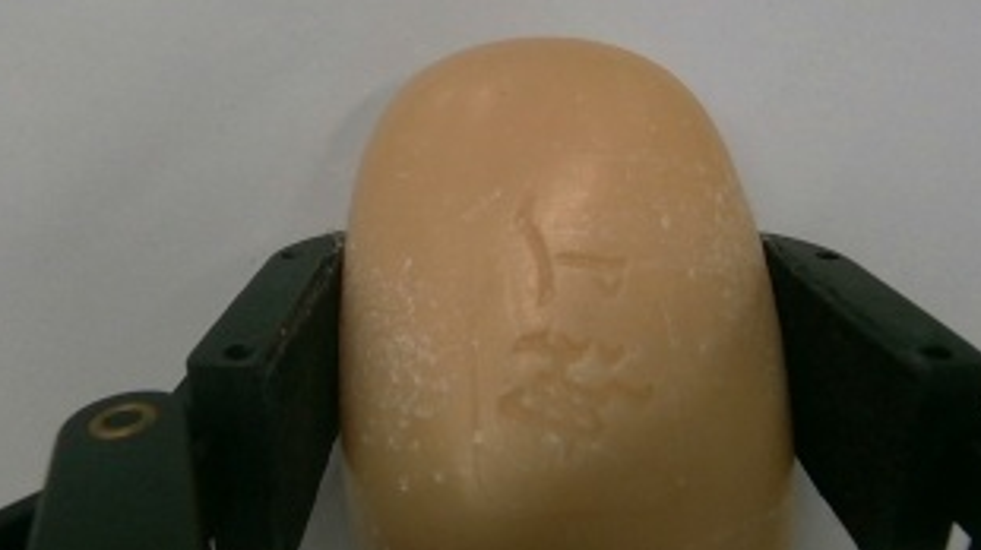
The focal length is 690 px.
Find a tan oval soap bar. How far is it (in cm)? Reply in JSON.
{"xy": [568, 418], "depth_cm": 7.0}
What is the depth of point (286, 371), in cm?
7.1
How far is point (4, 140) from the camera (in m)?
0.118
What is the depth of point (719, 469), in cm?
7.3
